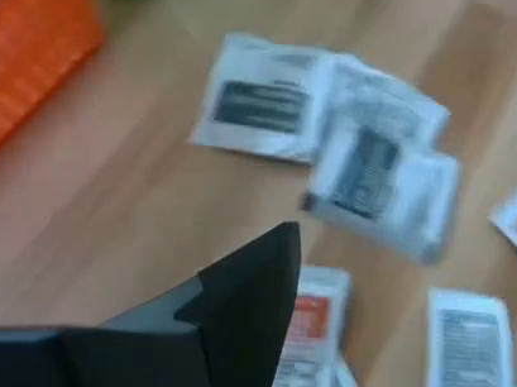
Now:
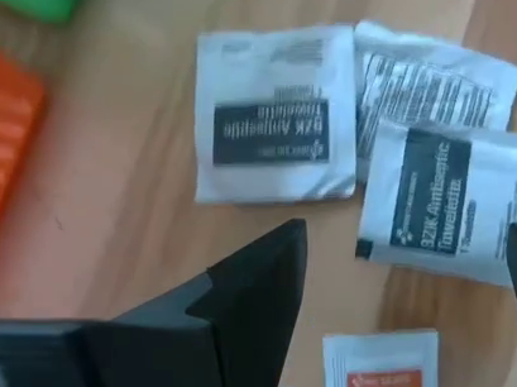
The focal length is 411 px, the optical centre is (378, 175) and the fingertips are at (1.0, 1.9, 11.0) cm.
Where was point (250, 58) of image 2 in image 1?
[261, 56]
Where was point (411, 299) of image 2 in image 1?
[335, 246]
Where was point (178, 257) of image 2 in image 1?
[160, 180]
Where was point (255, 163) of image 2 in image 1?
[244, 125]
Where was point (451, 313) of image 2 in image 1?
[361, 261]
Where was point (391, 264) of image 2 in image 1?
[326, 217]
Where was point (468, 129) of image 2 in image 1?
[401, 138]
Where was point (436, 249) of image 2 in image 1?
[362, 213]
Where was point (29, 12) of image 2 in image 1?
out of view
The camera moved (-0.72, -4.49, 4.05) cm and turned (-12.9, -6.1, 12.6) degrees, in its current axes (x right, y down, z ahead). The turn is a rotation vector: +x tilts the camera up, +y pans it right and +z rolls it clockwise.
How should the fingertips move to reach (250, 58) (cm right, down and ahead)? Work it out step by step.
In image 1: (261, 56)
Lens distortion: small
With the camera's turn undone = (261, 56) rotated by (12.9, 6.1, -12.6) degrees = (264, -21)
Parallax in y = -21 − 58 = -79 px
Pixels from centre = -21 − 175 = -196 px
Depth = (focal length × move down − pixels from centre × move ahead) / parallax = (411 × (-4.49) − (-196) × 4.05) / (-79) = (-1845.39 − (-793.8)) / (-79) = -1051.59 / (-79) = 13.3 cm
Right of the camera = (x − centre x) × depth / focal length = (250 − 378) × 13.3 / 411 = -4.1 cm
Down from the camera = (y − centre y) × depth / focal length = (58 − 175) × 13.3 / 411 = -3.8 cm
Offset = (right, down, depth) − fingertips = (-4.1, -3.8, 13.3) − (1.0, 1.9, 11.0) = (-5.1, -5.7, 2.3) cm
Between the fingers? no
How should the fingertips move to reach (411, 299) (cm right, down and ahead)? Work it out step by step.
In image 1: (335, 246)
Lens distortion: small
With the camera's turn undone = (335, 246) rotated by (12.9, 6.1, -12.6) degrees = (385, 156)
Parallax in y = 156 − 299 = -143 px
Pixels from centre = 156 − 175 = -19 px
Depth = (focal length × move down − pixels from centre × move ahead) / parallax = (411 × (-4.49) − (-19) × 4.05) / (-143) = (-1845.39 − (-76.95)) / (-143) = -1768.44 / (-143) = 12.4 cm
Right of the camera = (x − centre x) × depth / focal length = (411 − 378) × 12.4 / 411 = 1.0 cm
Down from the camera = (y − centre y) × depth / focal length = (299 − 175) × 12.4 / 411 = 3.7 cm
Offset = (right, down, depth) − fingertips = (1.0, 3.7, 12.4) − (1.0, 1.9, 11.0) = (0.0, 1.8, 1.4) cm
Between the fingers? no
